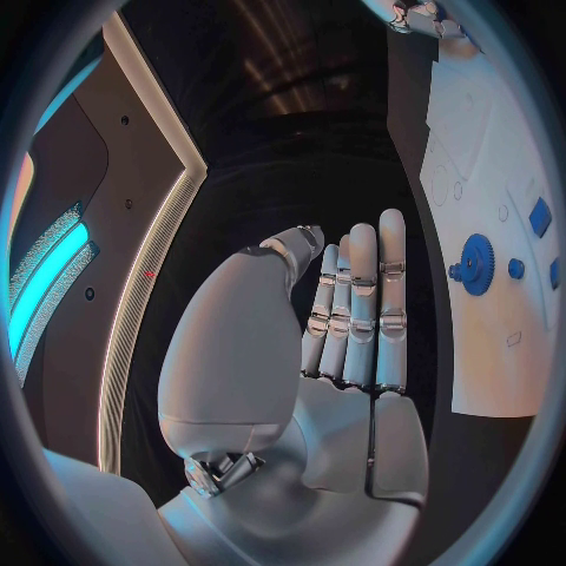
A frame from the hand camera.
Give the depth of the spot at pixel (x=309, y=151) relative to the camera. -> 106.0cm.
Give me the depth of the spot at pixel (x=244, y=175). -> 121.7cm.
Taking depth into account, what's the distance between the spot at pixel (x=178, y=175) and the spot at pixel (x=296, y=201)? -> 135.5cm.
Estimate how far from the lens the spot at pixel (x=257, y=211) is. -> 102.3cm.
